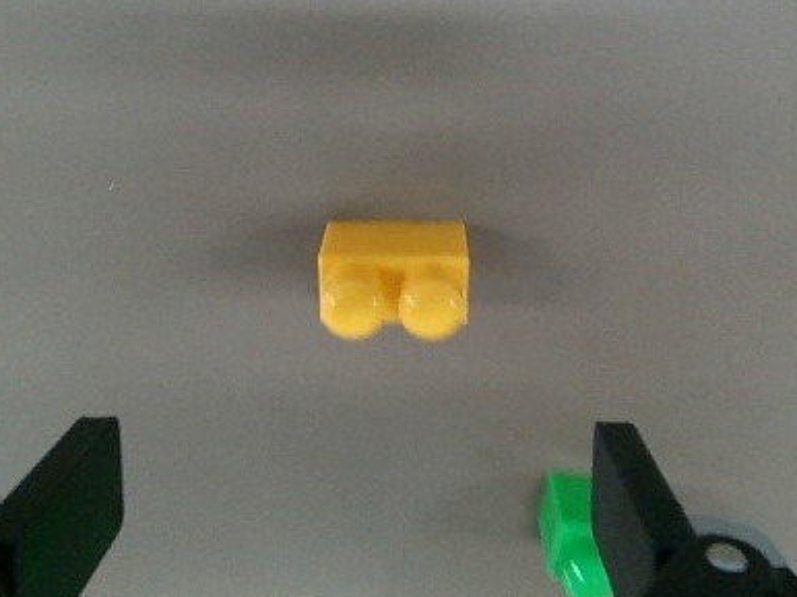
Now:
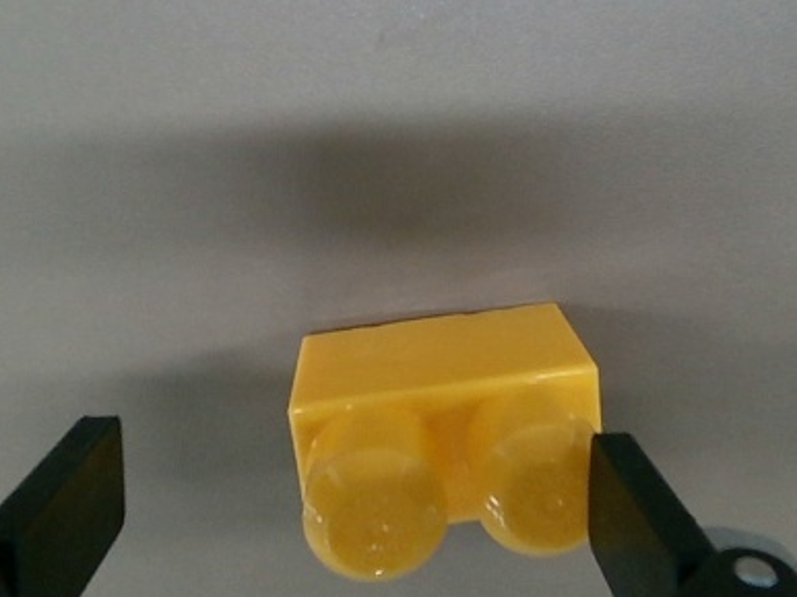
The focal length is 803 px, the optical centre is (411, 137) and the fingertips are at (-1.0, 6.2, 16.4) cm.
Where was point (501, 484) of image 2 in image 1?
[413, 305]
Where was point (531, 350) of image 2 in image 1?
[439, 245]
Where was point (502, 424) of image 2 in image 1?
[417, 278]
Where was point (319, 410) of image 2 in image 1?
[333, 259]
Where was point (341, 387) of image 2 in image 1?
[345, 250]
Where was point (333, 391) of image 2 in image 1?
[341, 252]
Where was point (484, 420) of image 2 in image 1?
[409, 276]
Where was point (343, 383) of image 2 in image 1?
[346, 248]
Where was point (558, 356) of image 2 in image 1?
[451, 250]
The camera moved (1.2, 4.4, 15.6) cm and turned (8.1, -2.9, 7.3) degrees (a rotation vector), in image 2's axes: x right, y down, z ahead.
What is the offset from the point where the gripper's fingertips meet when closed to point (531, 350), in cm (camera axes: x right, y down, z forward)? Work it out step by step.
Same point in image 1: (439, 245)
Lens distortion: small
Corrected for the turn = (439, 245) rotated by (-8.1, 2.9, -7.3) degrees = (503, 357)
Disparity in x = 503 - 531 = -28 px
Pixels from centre = 503 - 411 = 92 px
Depth = (focal length × move right - pixels from centre × move ahead) / disparity = (803 × 1.2 - 92 × 15.6) / (-28) = (963.6 - 1435.2) / (-28) = -471.6 / (-28) = 16.8 cm
Right of the camera = (x - centre x) × depth / focal length = (531 - 411) × 16.8 / 803 = 2.5 cm
Down from the camera = (y - centre y) × depth / focal length = (350 - 137) × 16.8 / 803 = 4.5 cm
Offset = (right, down, depth) - fingertips = (2.5, 4.5, 16.8) - (-1.0, 6.2, 16.4) = (3.5, -1.7, 0.4) cm
Between the fingers? maybe
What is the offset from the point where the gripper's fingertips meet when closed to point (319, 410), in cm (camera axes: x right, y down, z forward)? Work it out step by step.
Same point in image 1: (333, 259)
Lens distortion: small
Corrected for the turn = (333, 259) rotated by (-8.1, 2.9, -7.3) degrees = (396, 384)
Disparity in x = 396 - 319 = 77 px
Pixels from centre = 396 - 411 = -15 px
Depth = (focal length × move right - pixels from centre × move ahead) / disparity = (803 × 1.2 - (-15) × 15.6) / 77 = (963.6 - (-234)) / 77 = 1197.6 / 77 = 15.6 cm
Right of the camera = (x - centre x) × depth / focal length = (319 - 411) × 15.6 / 803 = -1.8 cm
Down from the camera = (y - centre y) × depth / focal length = (410 - 137) × 15.6 / 803 = 5.3 cm
Offset = (right, down, depth) - fingertips = (-1.8, 5.3, 15.6) - (-1.0, 6.2, 16.4) = (-0.8, -0.9, -0.8) cm
Between the fingers? yes
